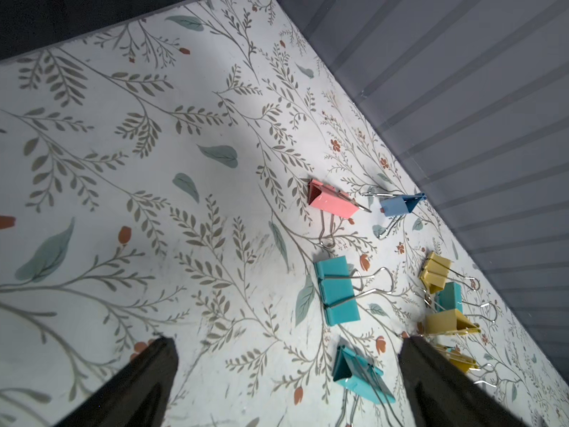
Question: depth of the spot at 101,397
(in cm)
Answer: ~6.5 centimetres

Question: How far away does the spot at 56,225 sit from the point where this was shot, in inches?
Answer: ~4.9 inches

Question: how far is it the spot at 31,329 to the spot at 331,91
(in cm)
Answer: ~32.9 centimetres

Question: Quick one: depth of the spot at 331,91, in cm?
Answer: ~30.6 centimetres

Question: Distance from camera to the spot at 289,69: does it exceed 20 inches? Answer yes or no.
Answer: no

